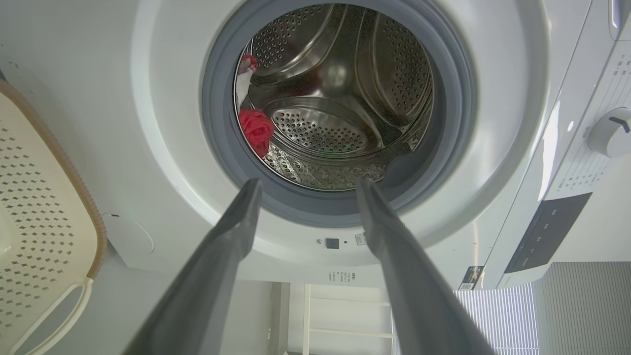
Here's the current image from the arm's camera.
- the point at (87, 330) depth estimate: 45.2 centimeters
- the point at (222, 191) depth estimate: 39.5 centimeters
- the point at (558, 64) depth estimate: 23.8 centimeters
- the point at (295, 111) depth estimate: 72.1 centimeters
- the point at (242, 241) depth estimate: 8.4 centimeters
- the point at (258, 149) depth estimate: 51.3 centimeters
